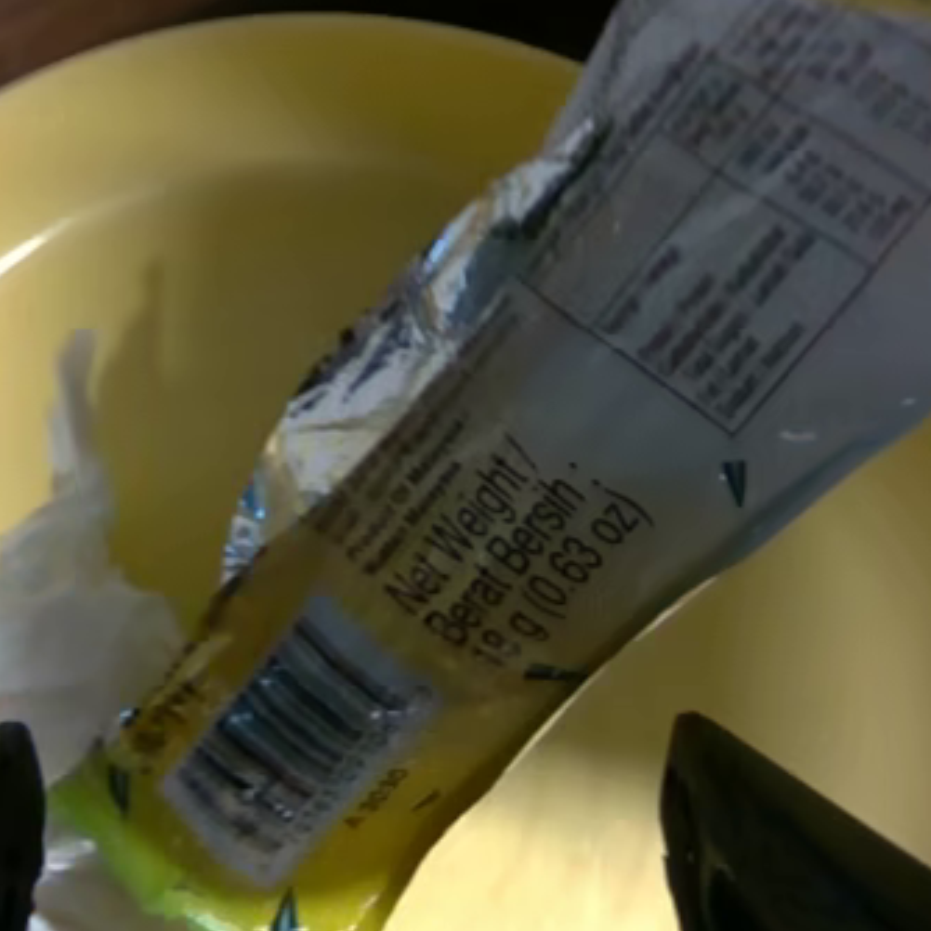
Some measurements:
Query: How far is the fingertip position from the plate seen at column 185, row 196?
A. 51 millimetres B. 82 millimetres
Result: B
